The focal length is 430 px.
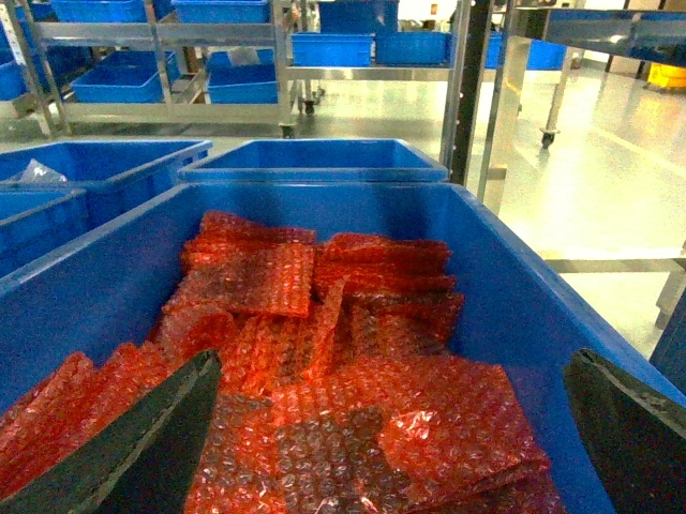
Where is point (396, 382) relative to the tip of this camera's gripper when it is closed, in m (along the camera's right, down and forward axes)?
(0.021, 0.053, 0.177)

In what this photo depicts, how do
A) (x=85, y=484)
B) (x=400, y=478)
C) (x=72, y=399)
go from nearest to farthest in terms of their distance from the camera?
(x=85, y=484), (x=400, y=478), (x=72, y=399)

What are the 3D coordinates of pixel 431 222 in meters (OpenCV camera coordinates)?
(0.105, -0.057, 0.554)

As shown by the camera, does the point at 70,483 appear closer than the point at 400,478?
Yes

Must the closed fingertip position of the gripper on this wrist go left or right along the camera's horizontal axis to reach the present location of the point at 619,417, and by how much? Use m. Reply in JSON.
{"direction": "right", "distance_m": 0.043}

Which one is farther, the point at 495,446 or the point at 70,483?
the point at 495,446

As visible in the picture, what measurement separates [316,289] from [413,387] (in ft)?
0.607

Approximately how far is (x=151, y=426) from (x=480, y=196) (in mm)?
826

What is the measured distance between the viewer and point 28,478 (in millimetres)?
198

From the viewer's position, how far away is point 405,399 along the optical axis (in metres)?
0.263

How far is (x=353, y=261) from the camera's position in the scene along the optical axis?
45.9 cm

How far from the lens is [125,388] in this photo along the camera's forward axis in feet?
0.843

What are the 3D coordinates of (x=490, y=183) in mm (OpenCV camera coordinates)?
(268, -158, 817)

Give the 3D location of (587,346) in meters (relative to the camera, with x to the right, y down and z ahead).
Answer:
(0.118, 0.040, 0.211)

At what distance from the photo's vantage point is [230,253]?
0.479 meters

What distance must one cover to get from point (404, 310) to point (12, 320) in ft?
1.040

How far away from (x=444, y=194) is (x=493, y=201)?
1.112 ft

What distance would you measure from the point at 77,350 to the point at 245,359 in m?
0.120

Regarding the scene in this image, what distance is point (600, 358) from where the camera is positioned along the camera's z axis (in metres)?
0.097

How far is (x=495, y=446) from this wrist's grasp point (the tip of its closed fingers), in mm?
163

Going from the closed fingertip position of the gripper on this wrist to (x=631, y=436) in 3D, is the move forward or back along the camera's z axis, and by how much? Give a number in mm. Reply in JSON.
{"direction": "back", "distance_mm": 21}

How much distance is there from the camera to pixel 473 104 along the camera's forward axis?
77.4 centimetres

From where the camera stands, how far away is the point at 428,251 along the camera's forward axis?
18.47 inches

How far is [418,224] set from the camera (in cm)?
55.6

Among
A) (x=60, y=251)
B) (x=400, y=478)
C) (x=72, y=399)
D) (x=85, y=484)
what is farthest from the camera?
(x=60, y=251)

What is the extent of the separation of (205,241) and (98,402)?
27.2cm
